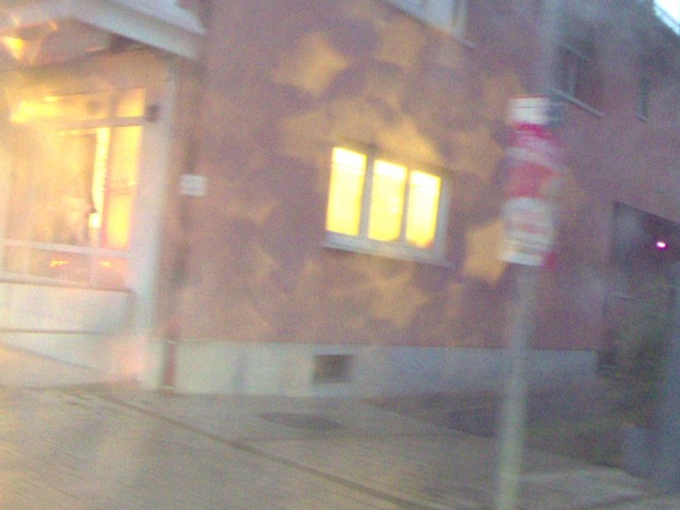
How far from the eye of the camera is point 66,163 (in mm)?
10283

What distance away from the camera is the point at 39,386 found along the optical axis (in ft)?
26.9

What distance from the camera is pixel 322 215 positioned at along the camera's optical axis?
10.4 meters

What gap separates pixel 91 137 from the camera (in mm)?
11871

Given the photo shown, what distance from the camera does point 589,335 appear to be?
15.4 m

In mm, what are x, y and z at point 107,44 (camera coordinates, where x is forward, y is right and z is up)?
(8487, -2122, 1891)

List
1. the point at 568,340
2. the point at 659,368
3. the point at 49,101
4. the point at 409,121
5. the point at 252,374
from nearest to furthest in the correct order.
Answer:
1. the point at 659,368
2. the point at 252,374
3. the point at 49,101
4. the point at 409,121
5. the point at 568,340

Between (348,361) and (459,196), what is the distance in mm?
2991

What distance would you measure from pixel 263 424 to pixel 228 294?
5.13ft

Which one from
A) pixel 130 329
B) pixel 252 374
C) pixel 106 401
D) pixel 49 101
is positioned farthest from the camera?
pixel 49 101

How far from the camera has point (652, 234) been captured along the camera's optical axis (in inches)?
756

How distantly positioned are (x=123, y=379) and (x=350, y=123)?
404 cm

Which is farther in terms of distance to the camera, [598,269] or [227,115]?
[598,269]

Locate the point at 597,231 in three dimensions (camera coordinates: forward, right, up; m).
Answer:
(15.35, 4.91, 0.45)

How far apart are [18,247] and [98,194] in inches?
78.1

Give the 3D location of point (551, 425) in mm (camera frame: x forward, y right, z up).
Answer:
(10649, 2798, -2186)

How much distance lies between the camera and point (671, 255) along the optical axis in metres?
19.7

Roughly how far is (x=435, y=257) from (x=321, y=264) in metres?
2.39

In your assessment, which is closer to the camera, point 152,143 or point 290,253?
point 152,143

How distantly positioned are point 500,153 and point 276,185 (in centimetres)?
456

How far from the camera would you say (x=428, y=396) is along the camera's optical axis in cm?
1183

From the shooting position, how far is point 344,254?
420 inches

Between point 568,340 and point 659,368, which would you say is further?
point 568,340
